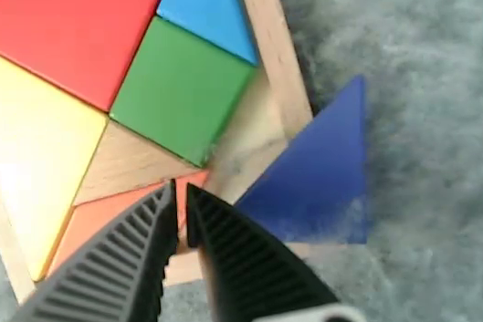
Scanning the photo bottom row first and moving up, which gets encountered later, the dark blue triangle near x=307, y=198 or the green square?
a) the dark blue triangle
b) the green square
b
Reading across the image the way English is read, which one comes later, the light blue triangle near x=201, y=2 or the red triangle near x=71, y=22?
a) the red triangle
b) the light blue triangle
b
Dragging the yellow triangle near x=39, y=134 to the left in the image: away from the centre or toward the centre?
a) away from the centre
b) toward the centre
a
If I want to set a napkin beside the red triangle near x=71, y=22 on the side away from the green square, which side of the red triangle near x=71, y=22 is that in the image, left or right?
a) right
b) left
b
